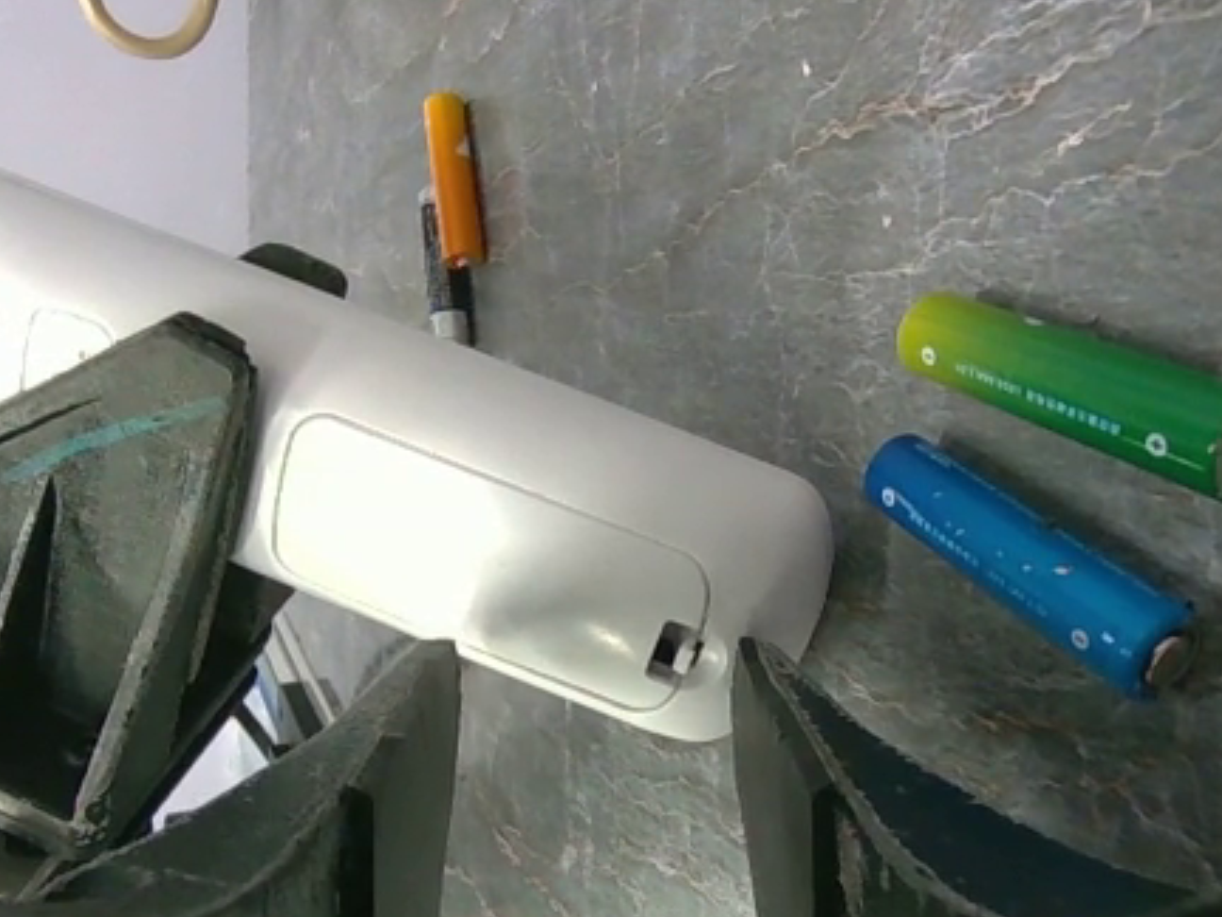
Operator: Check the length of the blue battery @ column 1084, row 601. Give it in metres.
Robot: 0.042 m
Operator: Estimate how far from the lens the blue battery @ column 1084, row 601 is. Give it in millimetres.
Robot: 109 mm
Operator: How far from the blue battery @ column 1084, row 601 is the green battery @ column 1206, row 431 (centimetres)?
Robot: 2.1 cm
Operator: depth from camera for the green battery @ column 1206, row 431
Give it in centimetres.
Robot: 9.5 cm
